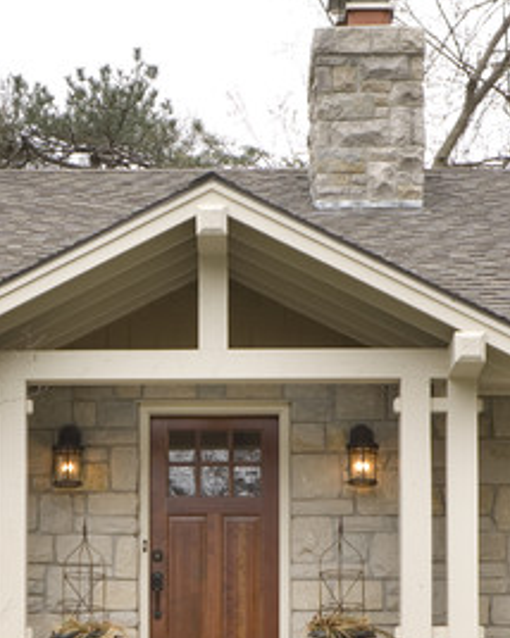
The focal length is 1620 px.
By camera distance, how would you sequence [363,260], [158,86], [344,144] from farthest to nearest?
[158,86]
[344,144]
[363,260]

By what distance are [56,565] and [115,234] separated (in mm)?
2557

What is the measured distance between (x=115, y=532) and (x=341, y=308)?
2.13m

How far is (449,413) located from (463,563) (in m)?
0.91

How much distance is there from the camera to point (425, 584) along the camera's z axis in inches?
383

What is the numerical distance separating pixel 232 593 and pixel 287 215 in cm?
286

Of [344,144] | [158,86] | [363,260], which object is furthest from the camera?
[158,86]

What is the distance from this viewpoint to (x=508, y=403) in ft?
35.3

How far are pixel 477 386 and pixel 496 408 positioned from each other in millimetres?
700

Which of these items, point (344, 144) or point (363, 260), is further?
point (344, 144)

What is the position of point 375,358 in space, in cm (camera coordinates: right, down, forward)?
(72, 24, 983)

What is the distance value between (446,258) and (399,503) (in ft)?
6.60

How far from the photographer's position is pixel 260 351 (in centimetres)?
980

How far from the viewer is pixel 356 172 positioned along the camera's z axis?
41.9 feet

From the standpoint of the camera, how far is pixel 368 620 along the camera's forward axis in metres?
10.6

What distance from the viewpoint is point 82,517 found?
10.7m

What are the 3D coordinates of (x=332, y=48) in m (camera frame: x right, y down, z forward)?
(0.60, -2.10, 12.83)

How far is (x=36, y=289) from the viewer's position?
934 centimetres

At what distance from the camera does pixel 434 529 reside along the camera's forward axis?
10.8 m

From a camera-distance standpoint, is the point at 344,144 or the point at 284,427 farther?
the point at 344,144

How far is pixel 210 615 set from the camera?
35.3 ft

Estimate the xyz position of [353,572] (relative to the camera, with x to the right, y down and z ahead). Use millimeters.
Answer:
(654, 1677, 10695)

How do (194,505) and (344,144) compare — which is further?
(344,144)
